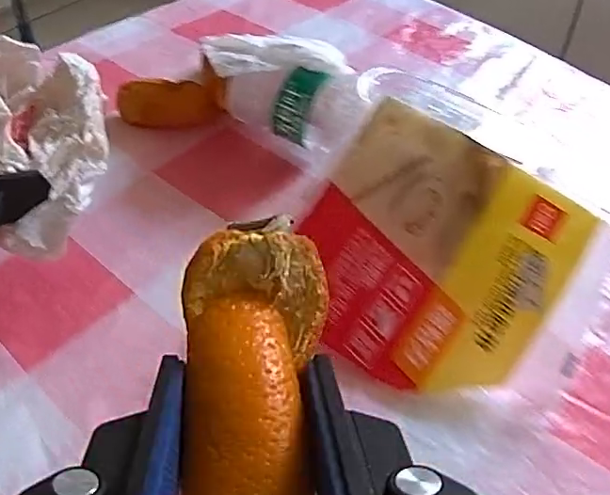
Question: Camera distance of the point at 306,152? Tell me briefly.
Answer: The point at 306,152 sits 0.307 m from the camera.

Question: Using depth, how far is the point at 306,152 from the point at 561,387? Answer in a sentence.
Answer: From the point at 306,152 to the point at 561,387 it is 0.175 m.

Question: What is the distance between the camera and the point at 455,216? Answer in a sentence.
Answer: The range from the camera to the point at 455,216 is 0.220 m.

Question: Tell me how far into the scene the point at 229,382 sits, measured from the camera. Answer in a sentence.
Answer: Seen from the camera, the point at 229,382 lies at a depth of 0.104 m.

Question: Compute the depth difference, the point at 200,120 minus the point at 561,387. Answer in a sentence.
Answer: Relative to the camera, the point at 200,120 is deeper than the point at 561,387 by 0.086 m.

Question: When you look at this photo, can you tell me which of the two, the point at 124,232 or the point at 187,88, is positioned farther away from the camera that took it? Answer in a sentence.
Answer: Comparing how far the point at 124,232 and the point at 187,88 are from the camera, the farther is the point at 187,88.

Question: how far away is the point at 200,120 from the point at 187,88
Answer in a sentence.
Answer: The distance separating the point at 187,88 and the point at 200,120 is roughly 0.019 m.

